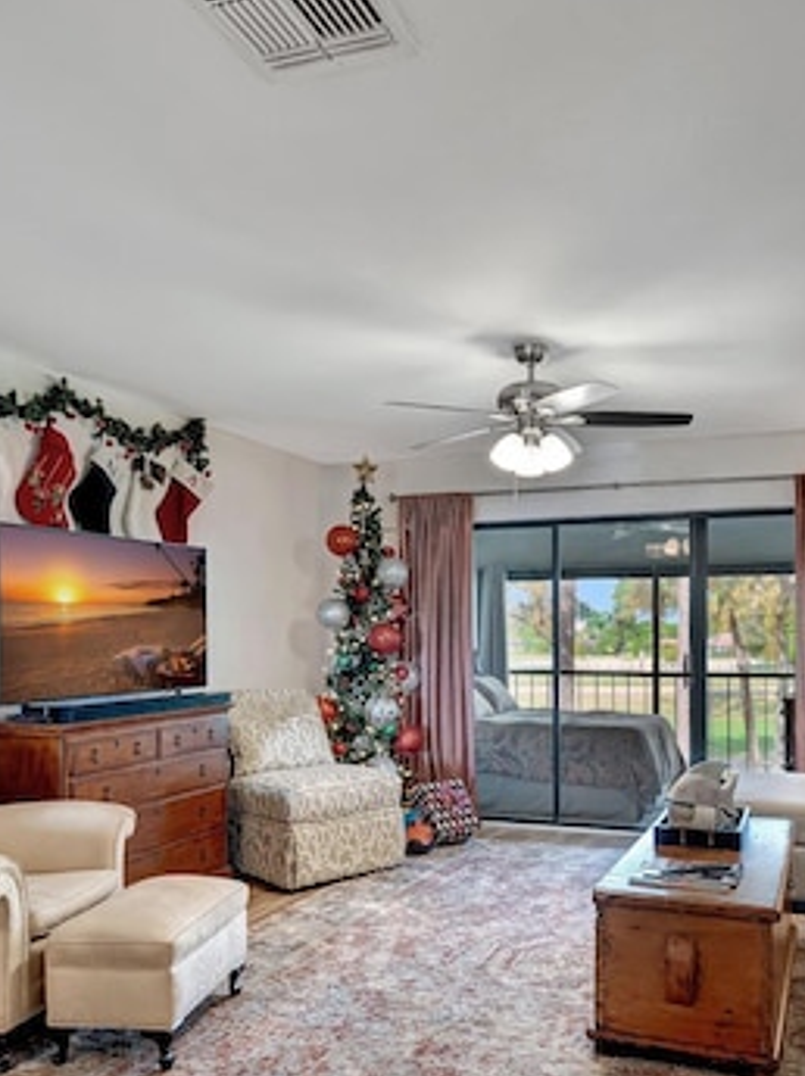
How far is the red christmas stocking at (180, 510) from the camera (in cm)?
492.2
